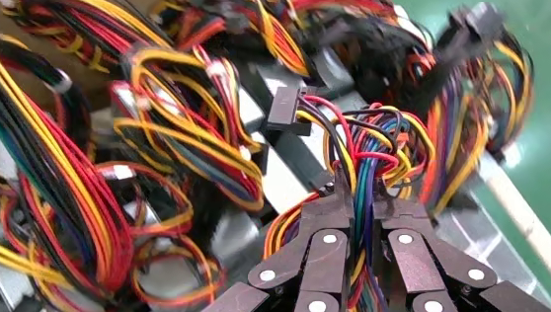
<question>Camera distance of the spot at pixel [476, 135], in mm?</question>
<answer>305</answer>
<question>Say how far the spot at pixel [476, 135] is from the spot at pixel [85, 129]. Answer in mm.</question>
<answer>257</answer>
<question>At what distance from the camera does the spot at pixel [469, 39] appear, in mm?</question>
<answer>282</answer>
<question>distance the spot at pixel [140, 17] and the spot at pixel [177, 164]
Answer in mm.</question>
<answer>92</answer>
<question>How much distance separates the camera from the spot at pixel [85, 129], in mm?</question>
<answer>244</answer>
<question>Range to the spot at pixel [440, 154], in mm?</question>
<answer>294</answer>
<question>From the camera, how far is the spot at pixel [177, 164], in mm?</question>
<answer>223</answer>
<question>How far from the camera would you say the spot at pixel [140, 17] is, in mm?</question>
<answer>256</answer>
